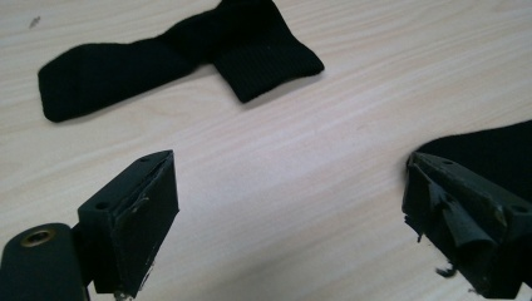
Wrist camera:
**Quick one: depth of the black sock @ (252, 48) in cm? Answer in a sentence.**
From where the picture was taken, the black sock @ (252, 48) is about 20.0 centimetres away.

